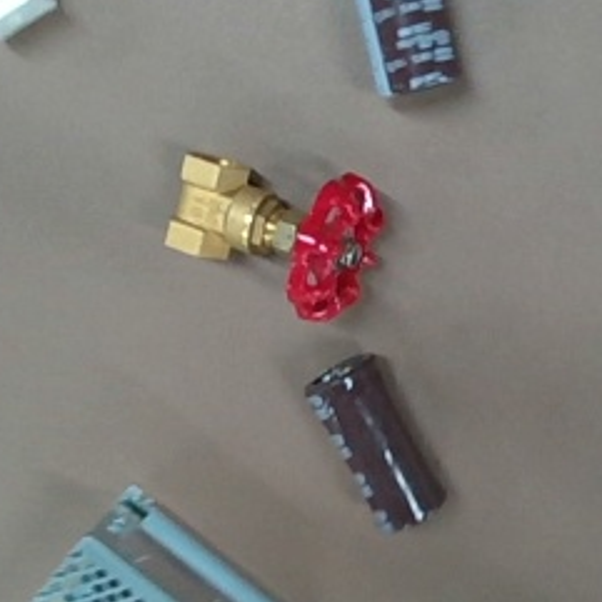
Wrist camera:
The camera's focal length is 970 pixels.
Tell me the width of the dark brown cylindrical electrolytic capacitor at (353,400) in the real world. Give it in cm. 2.4 cm
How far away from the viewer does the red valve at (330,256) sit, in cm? 31.8 cm
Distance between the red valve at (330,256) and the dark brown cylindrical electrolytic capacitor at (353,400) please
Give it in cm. 5.7 cm
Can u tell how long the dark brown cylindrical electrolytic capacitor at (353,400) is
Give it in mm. 64 mm
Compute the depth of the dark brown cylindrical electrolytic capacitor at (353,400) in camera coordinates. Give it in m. 0.346 m
